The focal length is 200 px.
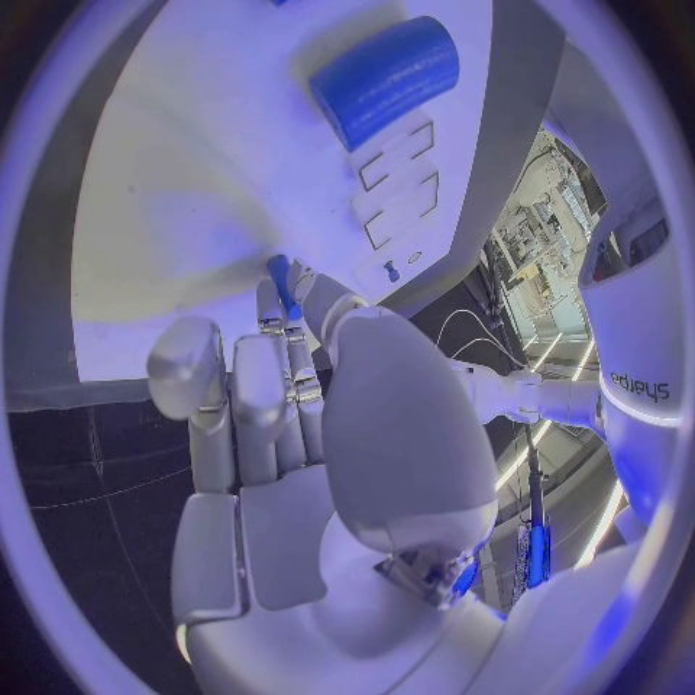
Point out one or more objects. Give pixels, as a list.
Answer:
- small blue peg [283,284]

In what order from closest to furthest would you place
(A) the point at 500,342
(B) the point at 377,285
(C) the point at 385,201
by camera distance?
(C) the point at 385,201 < (B) the point at 377,285 < (A) the point at 500,342

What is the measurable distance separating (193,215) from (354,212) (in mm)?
113

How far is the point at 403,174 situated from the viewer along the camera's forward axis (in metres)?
0.110

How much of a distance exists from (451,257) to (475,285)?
1.611 feet

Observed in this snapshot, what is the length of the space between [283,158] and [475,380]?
441 mm

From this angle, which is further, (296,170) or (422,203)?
(422,203)

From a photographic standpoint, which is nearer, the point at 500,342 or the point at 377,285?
the point at 377,285

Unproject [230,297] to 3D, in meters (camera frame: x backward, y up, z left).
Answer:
(-0.152, 0.034, 0.094)

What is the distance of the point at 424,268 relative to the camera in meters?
0.333

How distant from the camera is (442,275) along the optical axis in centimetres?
45.8

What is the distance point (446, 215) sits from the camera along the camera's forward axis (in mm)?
205

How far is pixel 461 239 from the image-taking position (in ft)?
0.996

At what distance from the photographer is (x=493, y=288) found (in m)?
0.642

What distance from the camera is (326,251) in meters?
0.169

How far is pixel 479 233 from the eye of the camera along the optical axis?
0.329 metres

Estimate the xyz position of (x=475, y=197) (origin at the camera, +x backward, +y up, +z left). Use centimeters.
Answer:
(-19.8, 16.3, -18.3)

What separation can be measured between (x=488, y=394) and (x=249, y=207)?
0.488 m
